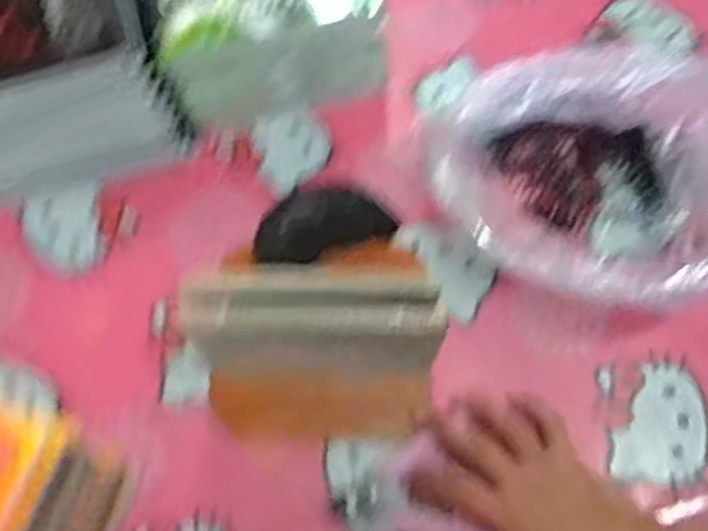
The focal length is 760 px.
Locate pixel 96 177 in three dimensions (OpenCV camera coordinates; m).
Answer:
(-0.196, -0.067, 0.575)

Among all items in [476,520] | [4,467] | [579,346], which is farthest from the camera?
[579,346]

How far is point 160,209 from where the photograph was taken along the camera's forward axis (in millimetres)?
574

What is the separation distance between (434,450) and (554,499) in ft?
0.257

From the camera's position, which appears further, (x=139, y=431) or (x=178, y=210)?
(x=178, y=210)

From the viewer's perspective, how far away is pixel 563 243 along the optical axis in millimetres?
537

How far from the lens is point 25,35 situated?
492mm

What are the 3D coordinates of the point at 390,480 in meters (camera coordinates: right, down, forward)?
(0.023, 0.136, 0.503)

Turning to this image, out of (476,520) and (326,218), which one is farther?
(326,218)

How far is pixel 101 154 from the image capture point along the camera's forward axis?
56.3cm

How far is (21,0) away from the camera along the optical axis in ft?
1.642

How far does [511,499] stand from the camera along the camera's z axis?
1.585 feet

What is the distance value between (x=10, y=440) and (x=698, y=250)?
429 millimetres

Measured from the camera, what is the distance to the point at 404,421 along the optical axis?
515 mm

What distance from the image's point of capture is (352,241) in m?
0.555

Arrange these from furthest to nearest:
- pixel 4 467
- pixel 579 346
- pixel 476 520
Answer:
pixel 579 346 → pixel 476 520 → pixel 4 467

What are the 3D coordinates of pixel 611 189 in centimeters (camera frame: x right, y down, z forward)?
(19.4, -5.8, 57.5)

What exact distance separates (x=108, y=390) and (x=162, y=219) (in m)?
0.130

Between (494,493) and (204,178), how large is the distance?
30.4cm

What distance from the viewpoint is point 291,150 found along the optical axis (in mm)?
589

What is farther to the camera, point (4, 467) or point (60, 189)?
point (60, 189)

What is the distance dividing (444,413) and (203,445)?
16.0 cm

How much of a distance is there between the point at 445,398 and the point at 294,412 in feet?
0.334
